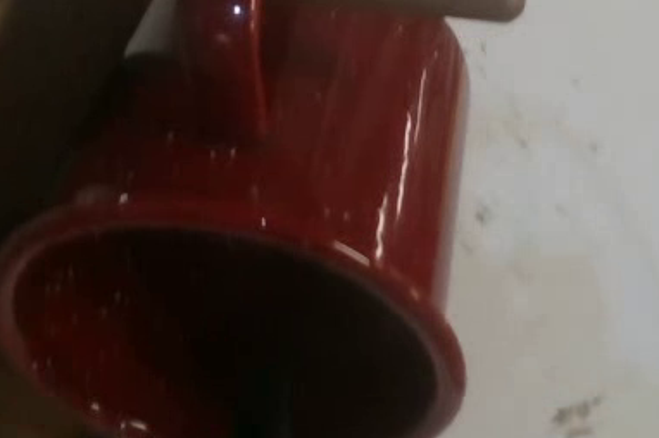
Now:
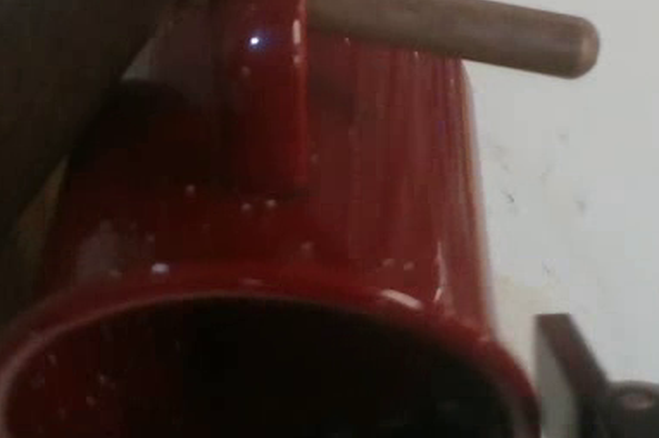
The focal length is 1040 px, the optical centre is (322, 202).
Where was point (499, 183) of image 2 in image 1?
[512, 130]
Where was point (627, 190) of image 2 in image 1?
[640, 131]
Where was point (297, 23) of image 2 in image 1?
out of view
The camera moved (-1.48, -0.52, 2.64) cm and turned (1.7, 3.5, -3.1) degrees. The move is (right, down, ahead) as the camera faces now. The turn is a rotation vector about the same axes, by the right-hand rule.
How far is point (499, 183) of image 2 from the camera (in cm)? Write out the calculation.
Match in image 1: (512, 130)
Lens distortion: small
Corrected for the turn = (512, 130) rotated by (-1.7, -3.5, 3.1) degrees = (450, 170)
Disparity in x = 450 - 499 = -49 px
Pixels from centre = 450 - 322 = 128 px
Depth = (focal length · move right - pixels from centre · move ahead) / disparity = (1040 · (-1.48) - 128 · 2.64) / (-49) = (-1539.2 - 337.92) / (-49) = -1877.12 / (-49) = 38.3 cm
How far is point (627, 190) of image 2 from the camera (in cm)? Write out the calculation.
Match in image 1: (640, 131)
Lens distortion: small
Corrected for the turn = (640, 131) rotated by (-1.7, -3.5, 3.1) degrees = (574, 178)
Disparity in x = 574 - 627 = -53 px
Pixels from centre = 574 - 322 = 252 px
Depth = (focal length · move right - pixels from centre · move ahead) / disparity = (1040 · (-1.48) - 252 · 2.64) / (-53) = (-1539.2 - 665.28) / (-53) = -2204.48 / (-53) = 41.6 cm
